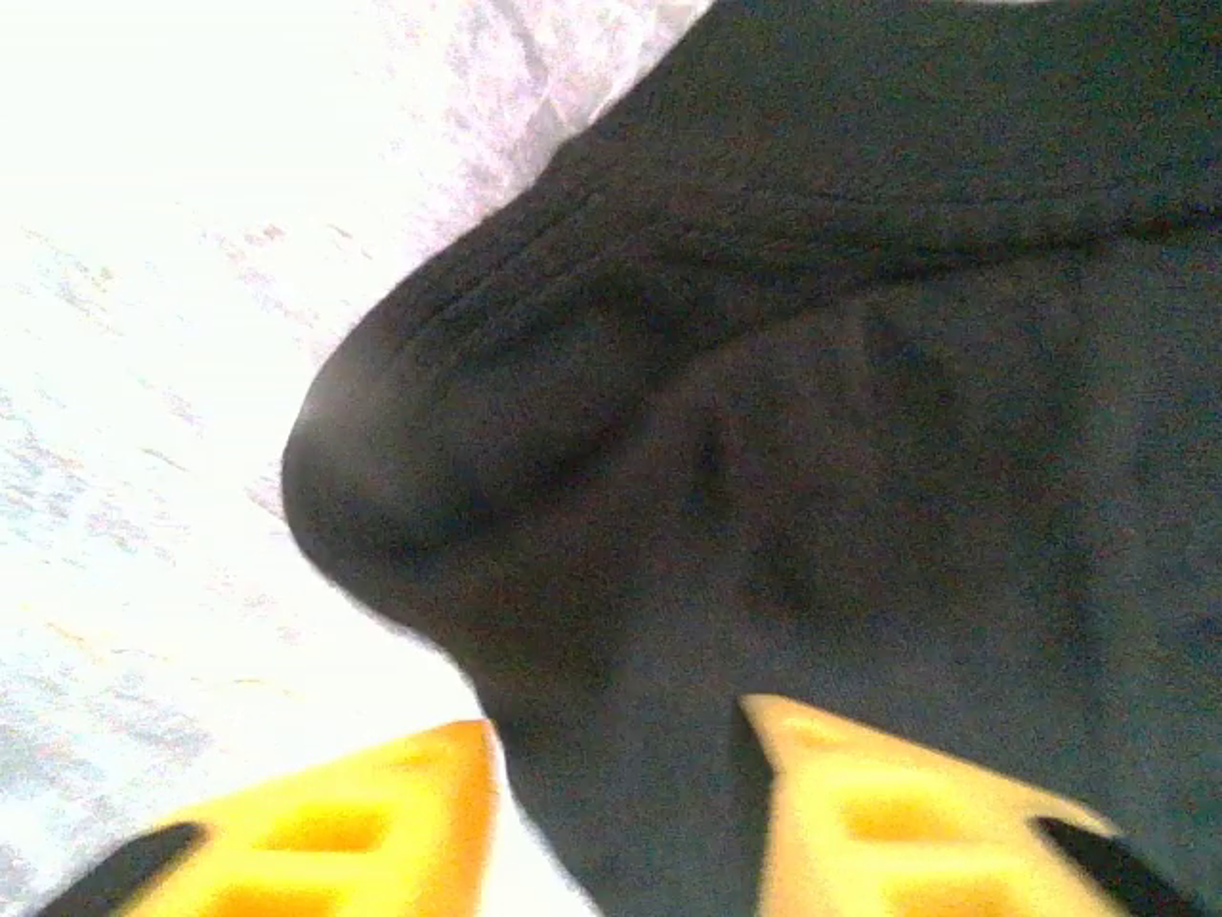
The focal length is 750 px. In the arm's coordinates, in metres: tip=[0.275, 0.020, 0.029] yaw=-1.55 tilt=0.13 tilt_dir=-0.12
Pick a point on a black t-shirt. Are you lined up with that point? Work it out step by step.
Black t-shirt: at (860, 480)
Where the gripper would land: (609, 639)
Offset right in the picture ≈ 0.037 m
Offset up in the picture ≈ 0.025 m
Picture right, in the arm's axes = (cos(yaw), sin(yaw)) = (cos(-1.55), sin(-1.55)) = (0.021, -1.000)
Picture up, in the arm's axes = (-sin(yaw), cos(yaw)) = (1.000, 0.021)
Move = offset right × picture right + offset up × picture up = 0.037 × (0.021, -1.000) + 0.025 × (1.000, 0.021) = (0.026, -0.036) m
New position = tip + move = (0.275, 0.020) + (0.026, -0.036) = (0.301, -0.016) m
Distance to move = √(0.026² + (-0.036)²) = 0.044 m
Lined up (within 0.02 m)? 0.044 ≥ 0.02, so no
